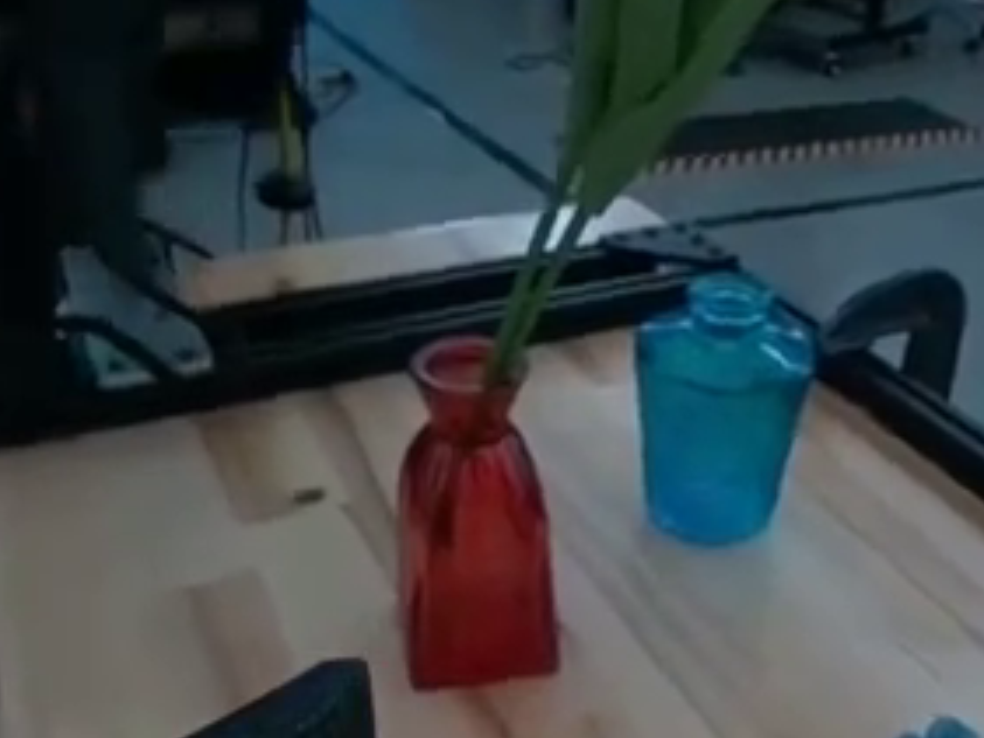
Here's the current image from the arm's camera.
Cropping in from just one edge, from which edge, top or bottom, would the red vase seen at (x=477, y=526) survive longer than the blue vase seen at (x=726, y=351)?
top
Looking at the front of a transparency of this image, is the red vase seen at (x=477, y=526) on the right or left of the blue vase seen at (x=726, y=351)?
left
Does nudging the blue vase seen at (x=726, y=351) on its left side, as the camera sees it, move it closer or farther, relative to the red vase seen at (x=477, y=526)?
farther
